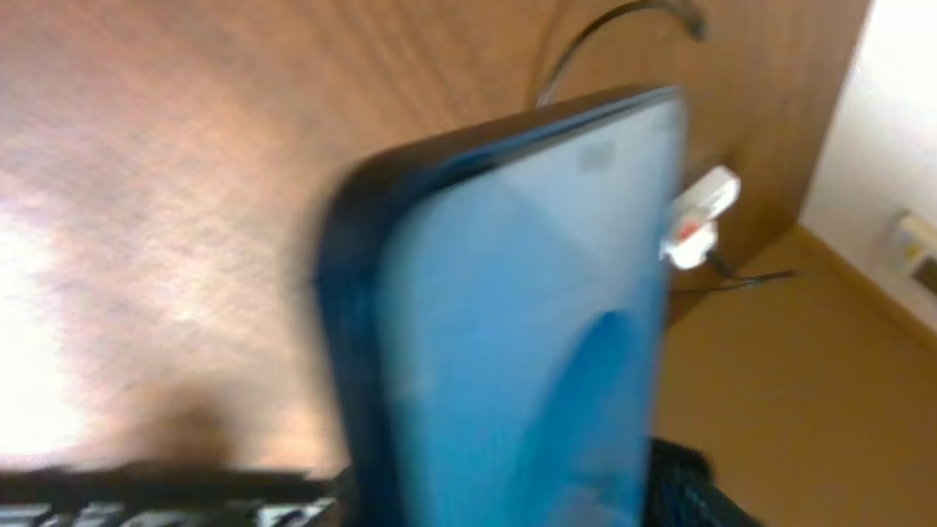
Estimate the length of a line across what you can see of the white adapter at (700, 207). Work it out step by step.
Real span ≈ 11.9 cm
Endpoints: (675, 263), (720, 165)
Span in the image = √((720 − 675)² + (263 − 165)²) = 108 px
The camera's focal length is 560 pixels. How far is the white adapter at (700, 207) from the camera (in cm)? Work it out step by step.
Depth = focal length × real span / span in the image = 560 × 11.9 / 108 = 61.7 cm
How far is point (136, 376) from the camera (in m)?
0.33
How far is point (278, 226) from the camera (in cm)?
30.9
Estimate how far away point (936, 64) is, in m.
0.53
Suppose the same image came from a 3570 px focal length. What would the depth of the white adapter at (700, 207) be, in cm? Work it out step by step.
Depth = focal length × real span / span in the image = 3570 × 11.9 / 108 = 393.4 cm
